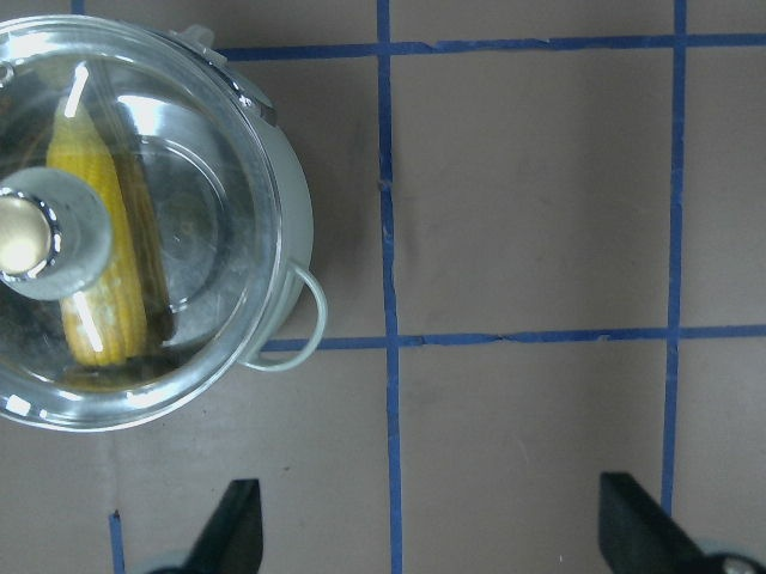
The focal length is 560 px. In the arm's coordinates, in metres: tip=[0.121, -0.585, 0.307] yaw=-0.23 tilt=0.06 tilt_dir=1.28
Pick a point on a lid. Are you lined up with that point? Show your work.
Lid: pixel (139, 202)
Spot straight below the gripper: (400, 338)
Offset right in the image ≈ -0.183 m
Offset up in the image ≈ 0.111 m
Image right, in the arm's axes = (cos(yaw), sin(yaw)) = (cos(-0.23), sin(-0.23)) = (0.974, -0.228)
Image up, in the arm's axes = (-sin(yaw), cos(yaw)) = (0.228, 0.974)
Move = offset right × image right + offset up × image up = -0.183 × (0.974, -0.228) + 0.111 × (0.228, 0.974) = (-0.153, 0.150) m
Target = tip + move = (0.121, -0.585) + (-0.153, 0.150) = (-0.032, -0.435) m
Distance to move = √((-0.153)² + 0.150²) = 0.214 m
Lined up (within 0.02 m)? 0.214 ≥ 0.02, so no
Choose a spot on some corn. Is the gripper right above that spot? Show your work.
Corn: pixel (104, 316)
Spot straight below the gripper: (400, 338)
Offset right in the image ≈ -0.197 m
Offset up in the image ≈ 0.034 m
Image right, in the arm's axes = (cos(yaw), sin(yaw)) = (cos(-0.23), sin(-0.23)) = (0.974, -0.228)
Image up, in the arm's axes = (-sin(yaw), cos(yaw)) = (0.228, 0.974)
Move = offset right × image right + offset up × image up = -0.197 × (0.974, -0.228) + 0.034 × (0.228, 0.974) = (-0.184, 0.078) m
Target = tip + move = (0.121, -0.585) + (-0.184, 0.078) = (-0.063, -0.507) m
Distance to move = √((-0.184)² + 0.078²) = 0.200 m
Lined up (within 0.02 m)? 0.200 ≥ 0.02, so no
